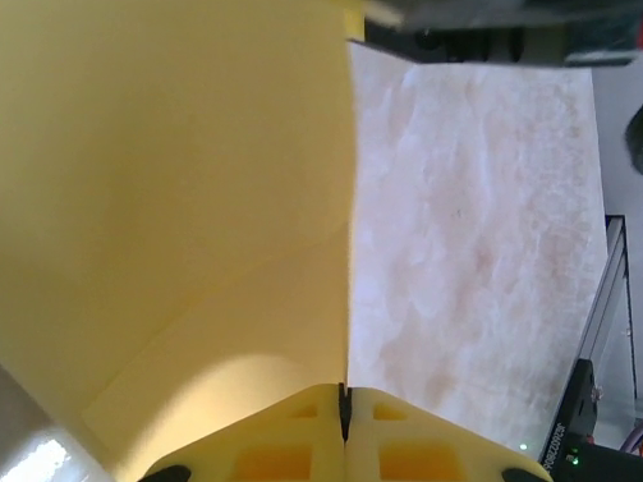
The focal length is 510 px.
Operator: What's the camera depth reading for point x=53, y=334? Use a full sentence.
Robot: Point x=53, y=334 sits 9.7 centimeters from the camera.
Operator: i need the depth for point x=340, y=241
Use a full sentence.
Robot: The scene depth at point x=340, y=241 is 16.2 centimeters.
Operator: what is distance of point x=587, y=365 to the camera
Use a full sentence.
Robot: Point x=587, y=365 appears at a camera distance of 40.9 centimeters.
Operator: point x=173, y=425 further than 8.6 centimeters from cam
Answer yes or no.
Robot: yes
